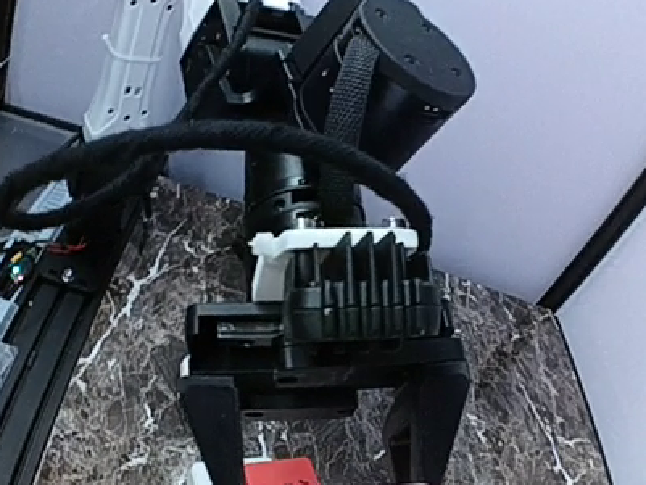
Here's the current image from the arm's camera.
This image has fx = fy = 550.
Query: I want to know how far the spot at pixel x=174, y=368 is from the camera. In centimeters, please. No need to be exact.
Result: 54 cm
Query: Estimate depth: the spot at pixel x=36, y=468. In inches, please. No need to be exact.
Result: 16 in
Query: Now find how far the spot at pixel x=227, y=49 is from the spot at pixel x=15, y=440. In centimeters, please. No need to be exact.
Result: 38 cm
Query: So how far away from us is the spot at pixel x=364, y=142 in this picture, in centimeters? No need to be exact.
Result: 21 cm
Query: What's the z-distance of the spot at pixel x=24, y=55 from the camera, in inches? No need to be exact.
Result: 28 in
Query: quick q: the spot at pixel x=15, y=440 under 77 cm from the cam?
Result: Yes
